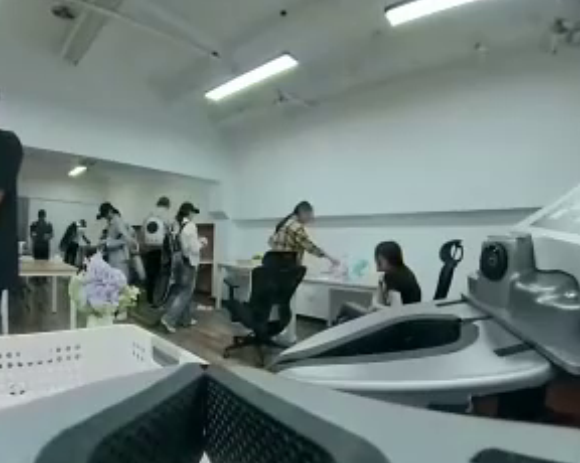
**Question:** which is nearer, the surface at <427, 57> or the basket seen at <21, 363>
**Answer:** basket seen at <21, 363>

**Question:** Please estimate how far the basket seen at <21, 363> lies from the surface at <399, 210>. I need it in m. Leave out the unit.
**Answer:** 3.83

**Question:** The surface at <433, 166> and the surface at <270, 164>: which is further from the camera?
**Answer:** surface at <270, 164>

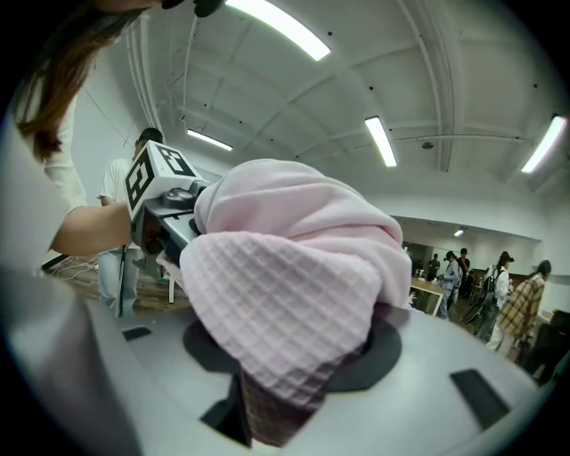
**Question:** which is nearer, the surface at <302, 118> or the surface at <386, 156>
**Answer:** surface at <386, 156>

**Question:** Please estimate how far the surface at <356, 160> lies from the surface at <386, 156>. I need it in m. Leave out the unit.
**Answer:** 1.85

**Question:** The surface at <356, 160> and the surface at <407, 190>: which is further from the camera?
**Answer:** surface at <356, 160>

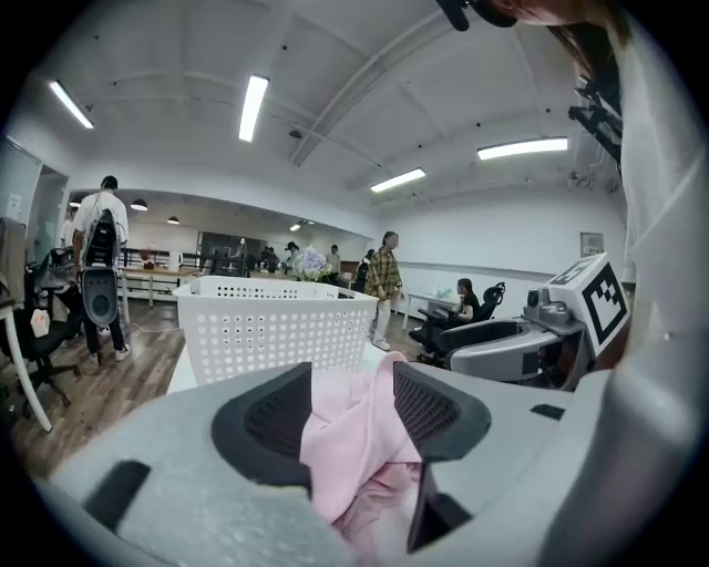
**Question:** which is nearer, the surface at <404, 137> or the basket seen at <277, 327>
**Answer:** basket seen at <277, 327>

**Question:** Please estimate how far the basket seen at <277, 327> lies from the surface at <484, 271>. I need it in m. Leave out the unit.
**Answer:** 3.89

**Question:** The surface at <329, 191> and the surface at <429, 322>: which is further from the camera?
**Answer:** surface at <329, 191>

